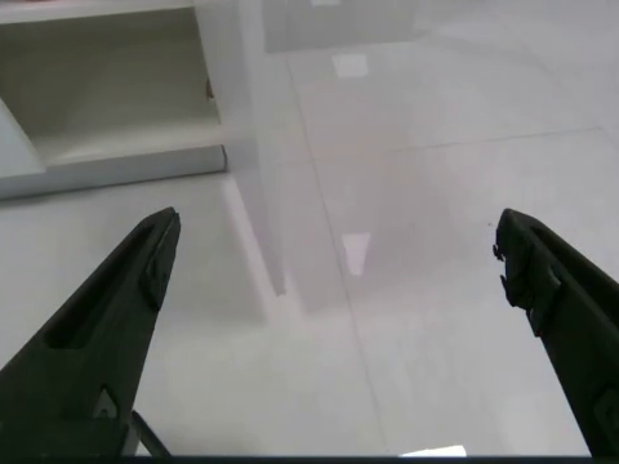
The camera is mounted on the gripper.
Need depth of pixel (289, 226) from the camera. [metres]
about 0.869 meters
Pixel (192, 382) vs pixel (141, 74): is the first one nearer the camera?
yes
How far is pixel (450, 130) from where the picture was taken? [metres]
about 1.038 meters
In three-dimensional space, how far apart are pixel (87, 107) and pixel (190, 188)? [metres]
about 0.302 meters
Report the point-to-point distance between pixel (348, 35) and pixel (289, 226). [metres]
about 0.761 meters
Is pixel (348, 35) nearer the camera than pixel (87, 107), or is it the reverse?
pixel (87, 107)
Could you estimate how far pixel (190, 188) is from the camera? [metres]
about 0.956 meters
